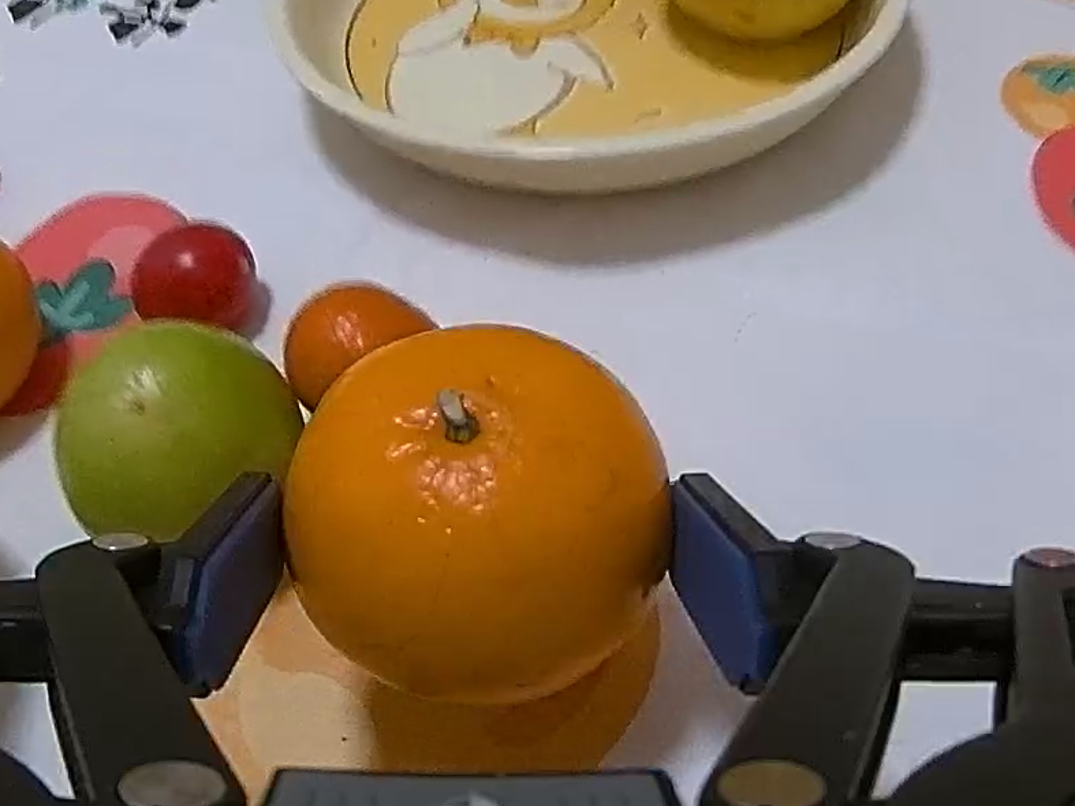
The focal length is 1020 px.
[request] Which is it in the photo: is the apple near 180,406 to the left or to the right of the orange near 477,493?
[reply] Left.
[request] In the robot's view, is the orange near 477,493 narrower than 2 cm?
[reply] No.
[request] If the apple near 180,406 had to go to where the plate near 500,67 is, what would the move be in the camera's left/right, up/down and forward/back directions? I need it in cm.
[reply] Right 6.6 cm, up 8.7 cm and forward 12.1 cm.
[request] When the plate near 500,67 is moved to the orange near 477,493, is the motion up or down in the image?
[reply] Down.
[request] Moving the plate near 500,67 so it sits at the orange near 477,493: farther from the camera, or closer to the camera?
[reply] Closer.
